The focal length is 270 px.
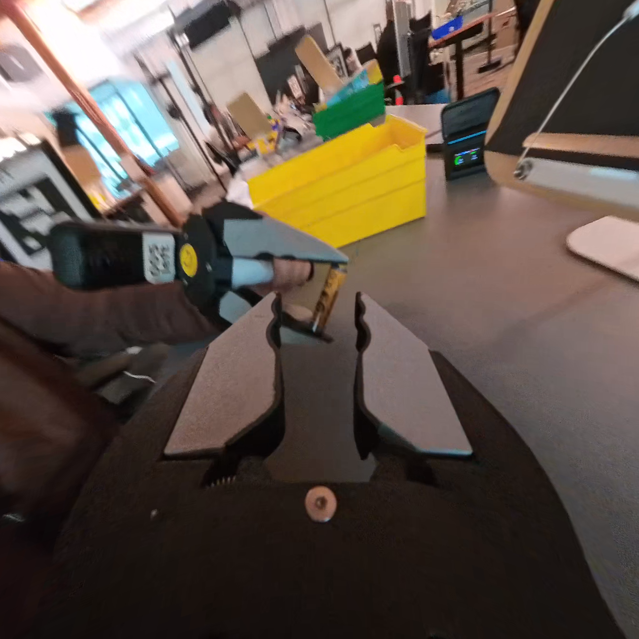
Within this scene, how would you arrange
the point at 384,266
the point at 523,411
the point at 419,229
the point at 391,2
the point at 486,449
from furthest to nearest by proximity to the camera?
the point at 391,2 → the point at 419,229 → the point at 384,266 → the point at 523,411 → the point at 486,449

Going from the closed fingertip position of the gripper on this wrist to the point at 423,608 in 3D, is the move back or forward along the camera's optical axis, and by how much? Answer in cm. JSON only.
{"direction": "back", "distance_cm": 11.4}

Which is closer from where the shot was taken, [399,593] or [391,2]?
[399,593]

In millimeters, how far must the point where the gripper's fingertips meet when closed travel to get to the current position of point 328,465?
117

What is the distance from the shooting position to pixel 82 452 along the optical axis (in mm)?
343

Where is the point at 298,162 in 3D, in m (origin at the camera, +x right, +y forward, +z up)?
(-0.038, 0.494, 0.289)

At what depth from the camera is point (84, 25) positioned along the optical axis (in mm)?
4094

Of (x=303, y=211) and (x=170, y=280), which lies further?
(x=303, y=211)

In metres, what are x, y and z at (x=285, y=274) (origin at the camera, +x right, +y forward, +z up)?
(-0.031, 0.243, 0.041)

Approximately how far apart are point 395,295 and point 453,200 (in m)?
0.203

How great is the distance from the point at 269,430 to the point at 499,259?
0.922ft

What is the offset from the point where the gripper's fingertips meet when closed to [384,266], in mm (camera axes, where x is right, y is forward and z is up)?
(79, 171, 50)

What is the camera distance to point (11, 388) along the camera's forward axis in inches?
11.99

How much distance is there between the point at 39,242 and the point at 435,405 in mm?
951

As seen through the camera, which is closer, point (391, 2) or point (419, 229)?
point (419, 229)

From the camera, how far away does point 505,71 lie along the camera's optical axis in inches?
153.54

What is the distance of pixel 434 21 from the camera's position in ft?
15.185

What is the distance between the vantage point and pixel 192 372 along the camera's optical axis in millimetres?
84

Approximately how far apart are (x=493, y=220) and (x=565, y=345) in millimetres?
186

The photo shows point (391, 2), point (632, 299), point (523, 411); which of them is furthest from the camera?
point (391, 2)

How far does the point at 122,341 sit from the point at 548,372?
48.3 centimetres

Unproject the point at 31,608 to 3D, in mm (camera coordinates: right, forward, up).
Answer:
(-275, 256, -276)

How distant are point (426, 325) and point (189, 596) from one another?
9.03 inches

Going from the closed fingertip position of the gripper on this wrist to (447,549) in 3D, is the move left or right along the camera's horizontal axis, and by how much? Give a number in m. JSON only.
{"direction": "right", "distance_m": 0.022}

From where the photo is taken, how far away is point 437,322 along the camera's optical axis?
0.764 ft

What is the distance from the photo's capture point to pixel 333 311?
0.983 ft

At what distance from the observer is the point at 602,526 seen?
0.388ft
